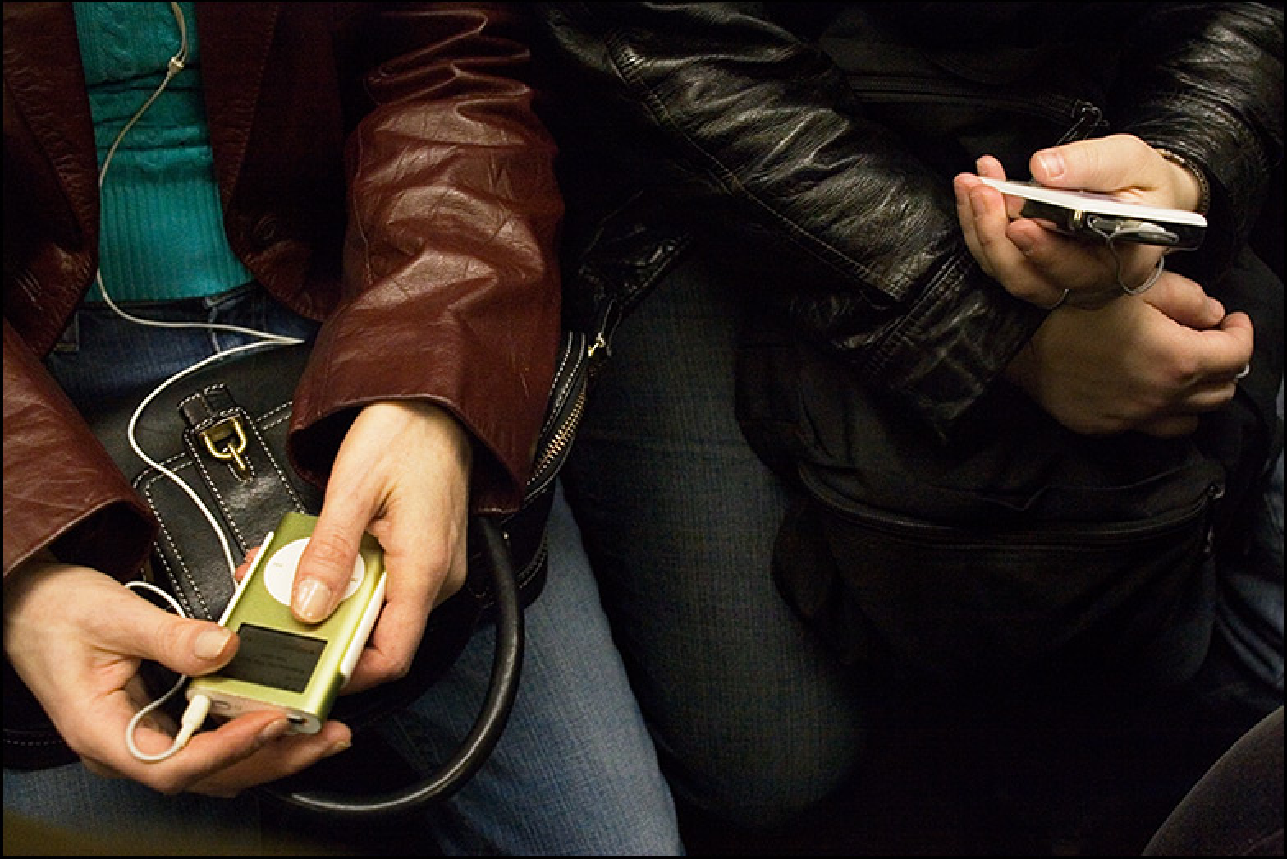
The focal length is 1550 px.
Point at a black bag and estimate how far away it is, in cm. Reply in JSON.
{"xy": [278, 490], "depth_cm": 66.4}
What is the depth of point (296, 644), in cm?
59.4
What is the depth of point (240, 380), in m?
0.688
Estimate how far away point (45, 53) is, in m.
0.630
